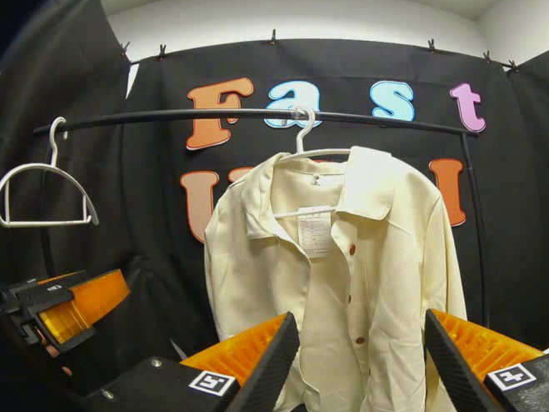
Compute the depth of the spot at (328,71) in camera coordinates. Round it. Approx. 103 cm
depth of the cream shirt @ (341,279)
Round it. Approx. 41 cm
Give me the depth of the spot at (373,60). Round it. Approx. 102 cm
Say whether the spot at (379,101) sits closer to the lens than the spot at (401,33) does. Yep
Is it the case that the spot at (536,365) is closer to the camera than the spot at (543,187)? Yep
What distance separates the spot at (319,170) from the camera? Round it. Approx. 45 cm
